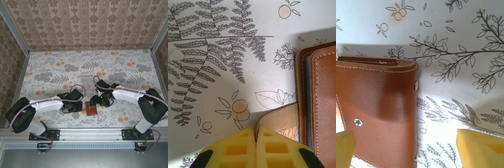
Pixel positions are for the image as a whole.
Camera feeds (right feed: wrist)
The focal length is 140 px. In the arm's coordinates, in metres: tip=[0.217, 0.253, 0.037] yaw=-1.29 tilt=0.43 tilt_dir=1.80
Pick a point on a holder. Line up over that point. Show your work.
Holder: pixel (377, 112)
Going straight down, the gripper lands at: (412, 125)
Offset right in the image ≈ -0.026 m
Offset up in the image ≈ 0.008 m
Image right, in the arm's axes = (cos(yaw), sin(yaw)) = (cos(-1.29), sin(-1.29)) = (0.277, -0.961)
Image up, in the arm's axes = (-sin(yaw), cos(yaw)) = (0.961, 0.277)
Move = offset right × image right + offset up × image up = -0.026 × (0.277, -0.961) + 0.008 × (0.961, 0.277) = (0.000, 0.027) m
Target = tip + move = (0.217, 0.253) + (0.000, 0.027) = (0.217, 0.280) m
Distance to move = √(0.000² + 0.027²) = 0.027 m
Lined up already (within 0.02 m)? 0.027 ≥ 0.02, so no
